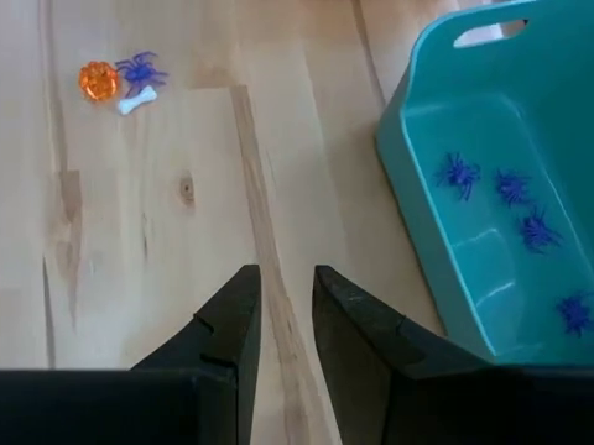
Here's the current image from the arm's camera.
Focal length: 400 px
Question: To drag the white bone toward the middle of the image, which side of it do you hold, left or right?
1) left
2) right
Answer: 2) right

Question: Dragging the white bone to the left in the image: away from the centre or toward the centre?
1) away from the centre
2) toward the centre
Answer: 1) away from the centre

